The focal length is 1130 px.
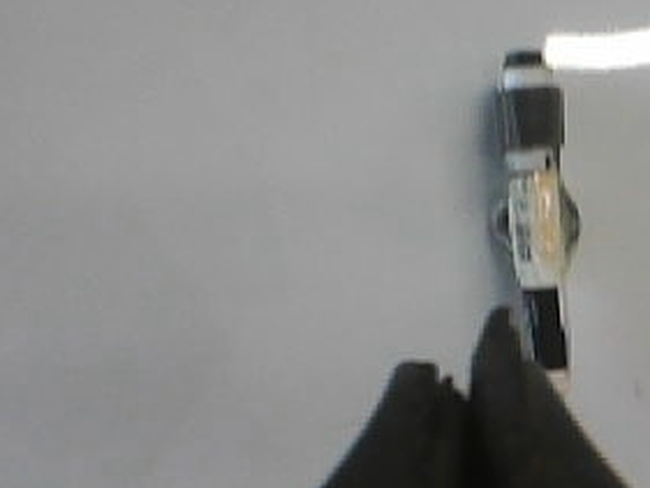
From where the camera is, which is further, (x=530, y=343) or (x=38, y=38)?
(x=38, y=38)

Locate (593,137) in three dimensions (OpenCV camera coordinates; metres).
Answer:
(0.092, -0.037, 0.383)

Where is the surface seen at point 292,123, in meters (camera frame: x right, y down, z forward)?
(-0.011, -0.042, 0.395)

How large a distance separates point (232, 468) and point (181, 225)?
8.8 centimetres

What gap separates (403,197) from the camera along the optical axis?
0.394m

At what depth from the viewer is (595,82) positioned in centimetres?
38.1

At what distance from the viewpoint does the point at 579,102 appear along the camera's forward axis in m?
0.382

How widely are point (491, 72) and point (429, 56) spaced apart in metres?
0.022

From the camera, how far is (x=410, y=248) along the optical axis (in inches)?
15.58

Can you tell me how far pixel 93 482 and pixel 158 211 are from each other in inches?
3.87

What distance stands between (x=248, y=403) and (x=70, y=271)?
7.7cm

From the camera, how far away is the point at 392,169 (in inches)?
15.48

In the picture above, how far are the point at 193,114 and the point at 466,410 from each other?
0.292 metres

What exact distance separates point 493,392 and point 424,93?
285 millimetres

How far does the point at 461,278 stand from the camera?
0.395m

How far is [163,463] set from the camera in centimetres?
41.6

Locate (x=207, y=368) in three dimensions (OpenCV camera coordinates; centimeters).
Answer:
(-4.1, 4.3, 40.9)

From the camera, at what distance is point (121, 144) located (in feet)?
1.322

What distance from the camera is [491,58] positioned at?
384 mm
